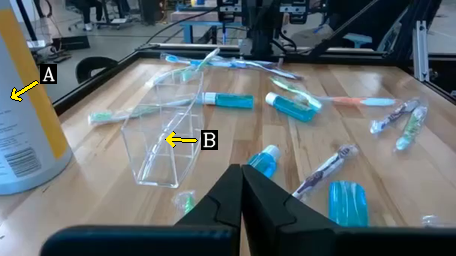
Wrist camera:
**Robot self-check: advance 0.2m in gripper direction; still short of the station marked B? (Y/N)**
Y.

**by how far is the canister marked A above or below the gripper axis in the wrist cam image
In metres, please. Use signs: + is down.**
-0.010

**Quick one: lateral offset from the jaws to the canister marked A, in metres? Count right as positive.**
-0.217

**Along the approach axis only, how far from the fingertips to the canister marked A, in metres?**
0.145

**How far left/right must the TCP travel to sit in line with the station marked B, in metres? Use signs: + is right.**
-0.090

